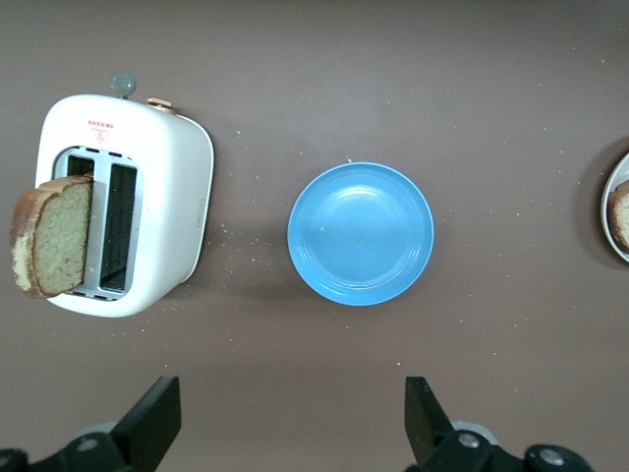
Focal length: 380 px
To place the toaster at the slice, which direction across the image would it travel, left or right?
Left.
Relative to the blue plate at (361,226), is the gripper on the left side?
Yes.
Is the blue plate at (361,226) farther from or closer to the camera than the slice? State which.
Farther.
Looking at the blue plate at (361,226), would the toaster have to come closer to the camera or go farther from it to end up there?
Farther.
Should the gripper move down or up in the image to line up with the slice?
Up.
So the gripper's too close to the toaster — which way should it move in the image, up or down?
Down.
